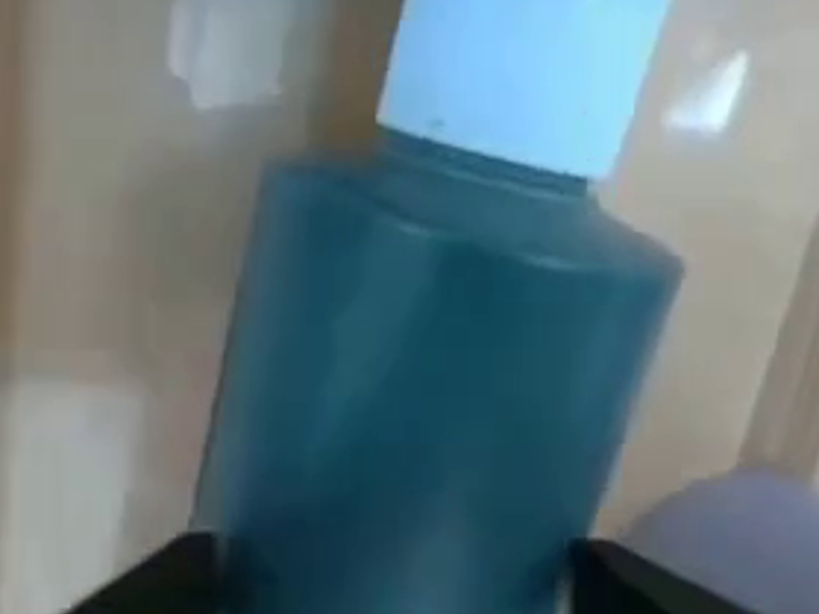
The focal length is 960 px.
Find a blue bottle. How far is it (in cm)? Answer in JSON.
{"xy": [453, 307], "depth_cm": 8.6}
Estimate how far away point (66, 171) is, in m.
0.127
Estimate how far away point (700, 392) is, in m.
0.168
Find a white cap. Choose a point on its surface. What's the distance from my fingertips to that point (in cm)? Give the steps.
Where the fingertips would meet: pixel (398, 576), depth: about 10.9 cm
White cap: pixel (535, 7), depth: about 8.9 cm
Ahead = object depth - fingertip depth = 8.9 - 10.9 = -2.0 cm
Right of the fingertips: about 1.1 cm
Down from the fingertips: about -5.6 cm
Straight-line distance = sqrt(ahead^2 + right^2 + down^2) = sqrt((-2.0)^2 + 1.1^2 + (-5.6)^2) = 6.0 cm
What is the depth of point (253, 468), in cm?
9.9
